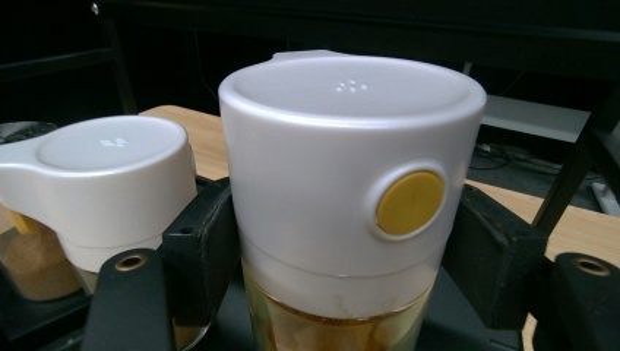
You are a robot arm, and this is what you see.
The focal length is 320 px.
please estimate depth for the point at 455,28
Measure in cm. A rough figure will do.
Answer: 14 cm
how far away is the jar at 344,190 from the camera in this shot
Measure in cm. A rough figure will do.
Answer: 5 cm
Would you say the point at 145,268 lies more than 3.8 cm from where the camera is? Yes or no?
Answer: yes
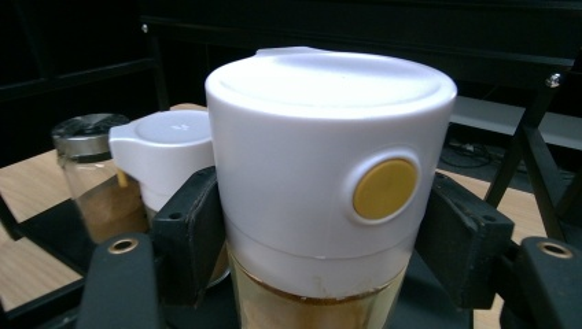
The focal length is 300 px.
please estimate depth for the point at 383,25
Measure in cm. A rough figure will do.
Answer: 19 cm
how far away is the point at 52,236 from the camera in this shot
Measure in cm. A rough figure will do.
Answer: 26 cm
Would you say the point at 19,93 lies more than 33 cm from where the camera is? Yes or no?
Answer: no
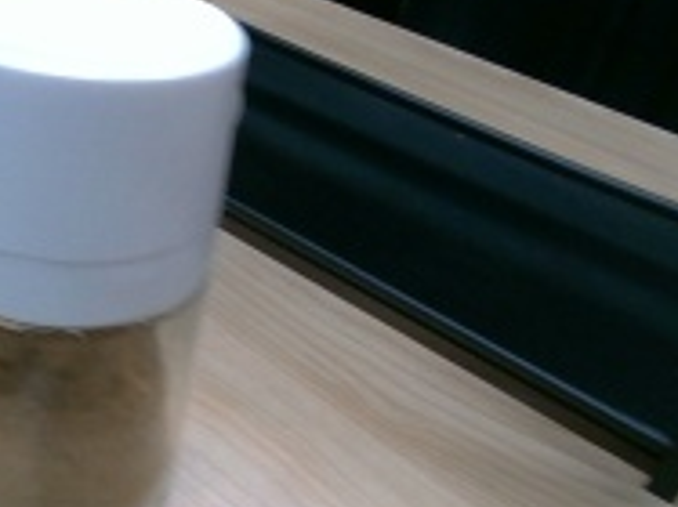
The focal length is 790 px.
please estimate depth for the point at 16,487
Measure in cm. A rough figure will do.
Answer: 12 cm
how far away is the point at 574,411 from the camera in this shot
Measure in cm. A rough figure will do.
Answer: 21 cm
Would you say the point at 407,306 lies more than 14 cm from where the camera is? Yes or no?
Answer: yes
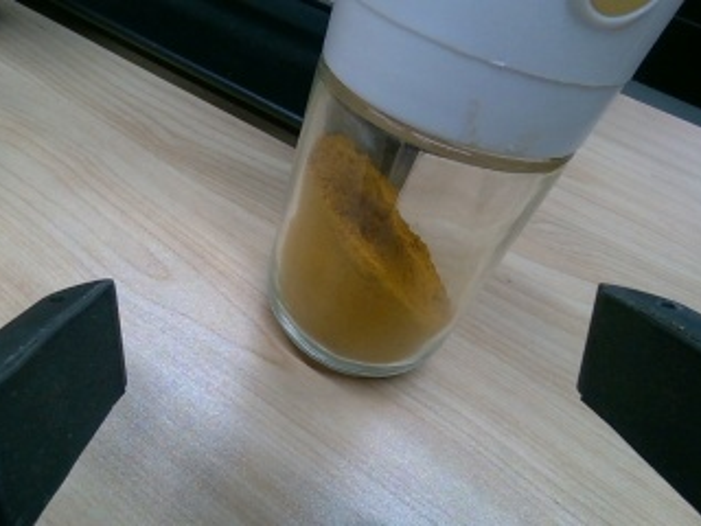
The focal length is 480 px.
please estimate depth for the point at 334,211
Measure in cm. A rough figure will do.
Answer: 8 cm
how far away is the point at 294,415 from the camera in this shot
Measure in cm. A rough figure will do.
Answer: 9 cm
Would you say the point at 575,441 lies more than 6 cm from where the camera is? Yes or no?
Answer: yes
